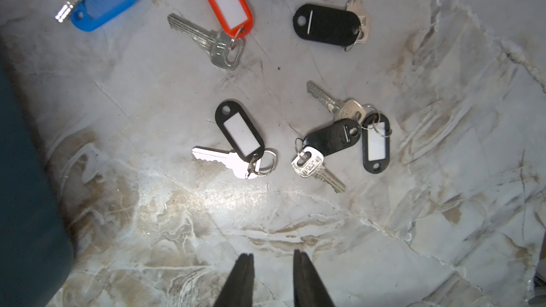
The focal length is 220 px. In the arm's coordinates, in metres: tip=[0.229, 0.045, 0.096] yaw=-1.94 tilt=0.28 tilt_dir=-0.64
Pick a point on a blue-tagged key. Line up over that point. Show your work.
Blue-tagged key: at (104, 3)
Where the gripper would land: (267, 185)
Error right in the picture ≈ -0.104 m
Error up in the picture ≈ 0.120 m
Picture right, in the arm's axes = (cos(yaw), sin(yaw)) = (cos(-1.94), sin(-1.94)) = (-0.361, -0.933)
Picture up, in the arm's axes = (-sin(yaw), cos(yaw)) = (0.933, -0.361)
Move = error right * picture right + error up * picture up = -0.104 * (-0.361, -0.933) + 0.120 * (0.933, -0.361) = (0.150, 0.054) m
Target = tip + move = (0.229, 0.045) + (0.150, 0.054) = (0.379, 0.099) m
Distance to move = sqrt(0.150^2 + 0.054^2) = 0.159 m
Already lined up (within 0.02 m)? 0.159 >= 0.02, so no
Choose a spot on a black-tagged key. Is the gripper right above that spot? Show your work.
Black-tagged key: at (324, 24)
Where the gripper would land: (267, 185)
Error right in the picture ≈ 0.040 m
Error up in the picture ≈ 0.114 m
Picture right, in the arm's axes = (cos(yaw), sin(yaw)) = (cos(-1.94), sin(-1.94)) = (-0.361, -0.933)
Picture up, in the arm's axes = (-sin(yaw), cos(yaw)) = (0.933, -0.361)
Move = error right * picture right + error up * picture up = 0.040 * (-0.361, -0.933) + 0.114 * (0.933, -0.361) = (0.092, -0.078) m
Target = tip + move = (0.229, 0.045) + (0.092, -0.078) = (0.321, -0.033) m
Distance to move = sqrt(0.092^2 + (-0.078)^2) = 0.121 m
Lined up (within 0.02 m)? 0.121 >= 0.02, so no
